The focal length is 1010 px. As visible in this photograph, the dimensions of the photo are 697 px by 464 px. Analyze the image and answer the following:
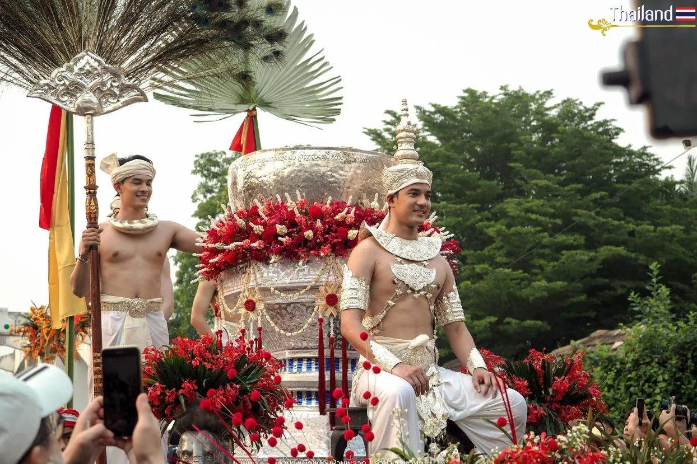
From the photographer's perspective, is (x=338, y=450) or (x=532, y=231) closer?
(x=338, y=450)

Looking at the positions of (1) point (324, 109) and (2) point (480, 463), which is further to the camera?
(1) point (324, 109)

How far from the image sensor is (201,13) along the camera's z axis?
8.08 m

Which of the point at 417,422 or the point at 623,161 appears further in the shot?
the point at 623,161

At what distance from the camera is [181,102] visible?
12984mm

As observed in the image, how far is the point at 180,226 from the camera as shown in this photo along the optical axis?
7.60m

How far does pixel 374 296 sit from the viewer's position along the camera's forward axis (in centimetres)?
621

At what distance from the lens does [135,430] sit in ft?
7.75

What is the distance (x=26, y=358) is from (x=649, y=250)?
58.7 feet

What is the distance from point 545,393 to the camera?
6585 mm

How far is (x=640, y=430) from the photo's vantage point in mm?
5776

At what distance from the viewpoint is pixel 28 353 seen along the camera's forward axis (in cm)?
1746

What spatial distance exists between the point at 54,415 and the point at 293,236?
5033 millimetres

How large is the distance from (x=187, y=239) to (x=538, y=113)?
89.3ft

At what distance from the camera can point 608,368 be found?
13357 mm

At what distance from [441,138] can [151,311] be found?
27389mm

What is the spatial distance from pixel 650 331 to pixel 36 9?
8991 mm

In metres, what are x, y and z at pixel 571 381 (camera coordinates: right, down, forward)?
(1.46, 0.98, 6.59)

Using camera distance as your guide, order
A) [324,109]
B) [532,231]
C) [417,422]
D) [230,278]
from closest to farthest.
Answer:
[417,422], [230,278], [324,109], [532,231]

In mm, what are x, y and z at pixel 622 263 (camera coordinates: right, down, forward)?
(8025, 934, 29500)

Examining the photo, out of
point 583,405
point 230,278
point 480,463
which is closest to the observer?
point 480,463

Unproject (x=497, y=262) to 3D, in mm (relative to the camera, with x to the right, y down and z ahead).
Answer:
(4329, 881, 29350)

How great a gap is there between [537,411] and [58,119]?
4552 millimetres
